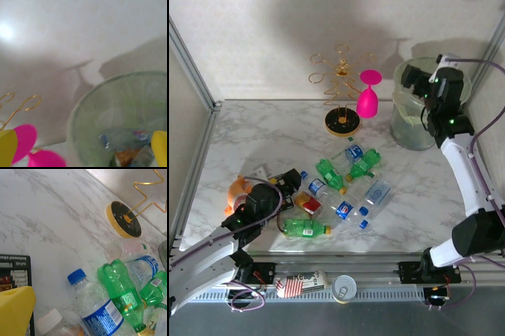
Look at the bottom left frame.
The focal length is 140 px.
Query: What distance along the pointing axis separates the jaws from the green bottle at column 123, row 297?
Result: 11.0 centimeters
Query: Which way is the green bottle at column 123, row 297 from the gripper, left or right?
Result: right
